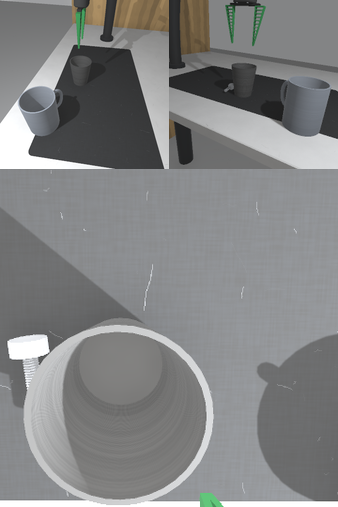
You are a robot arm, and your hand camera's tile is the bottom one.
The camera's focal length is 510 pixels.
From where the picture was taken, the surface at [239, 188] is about 0.31m away.
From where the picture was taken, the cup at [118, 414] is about 0.31m away.
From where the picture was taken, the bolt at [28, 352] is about 0.29m away.
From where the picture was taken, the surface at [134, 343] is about 0.32m away.
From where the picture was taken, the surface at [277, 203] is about 0.31m away.
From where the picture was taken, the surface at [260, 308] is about 0.32m away.
